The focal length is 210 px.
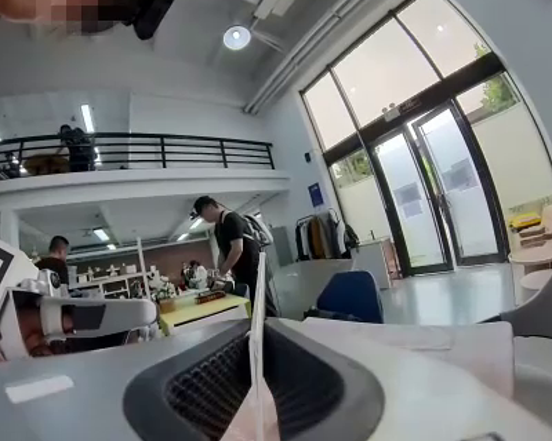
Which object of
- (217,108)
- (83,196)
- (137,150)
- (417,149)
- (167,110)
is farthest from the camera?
(217,108)

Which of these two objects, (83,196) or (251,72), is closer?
(83,196)

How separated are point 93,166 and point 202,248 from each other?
18.312 ft

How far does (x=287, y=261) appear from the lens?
497.9cm

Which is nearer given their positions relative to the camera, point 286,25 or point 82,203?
point 82,203

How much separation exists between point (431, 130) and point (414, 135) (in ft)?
0.932

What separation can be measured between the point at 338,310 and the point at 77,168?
14.625 ft

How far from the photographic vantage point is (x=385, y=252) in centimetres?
322.1

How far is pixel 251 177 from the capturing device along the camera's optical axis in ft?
14.328

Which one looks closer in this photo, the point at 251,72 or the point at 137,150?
the point at 137,150

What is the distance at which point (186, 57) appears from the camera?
13.556 ft

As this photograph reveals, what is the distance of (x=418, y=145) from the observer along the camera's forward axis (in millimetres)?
2933

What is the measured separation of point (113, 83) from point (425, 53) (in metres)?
5.970

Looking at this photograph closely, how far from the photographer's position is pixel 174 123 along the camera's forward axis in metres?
4.010

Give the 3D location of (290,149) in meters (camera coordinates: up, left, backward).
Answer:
(1.684, -0.353, -4.789)

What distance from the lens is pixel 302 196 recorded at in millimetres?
4639

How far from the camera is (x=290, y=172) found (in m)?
4.888

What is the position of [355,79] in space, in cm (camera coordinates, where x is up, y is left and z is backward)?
(279.8, -160.8, -356.0)

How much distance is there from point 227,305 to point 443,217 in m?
3.320

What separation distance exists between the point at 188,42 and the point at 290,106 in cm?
293.8

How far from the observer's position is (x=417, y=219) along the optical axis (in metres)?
3.134

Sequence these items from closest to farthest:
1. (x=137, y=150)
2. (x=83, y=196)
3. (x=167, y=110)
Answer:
(x=83, y=196) → (x=137, y=150) → (x=167, y=110)

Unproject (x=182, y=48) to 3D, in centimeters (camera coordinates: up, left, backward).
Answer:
(415.3, 218.7, -387.4)
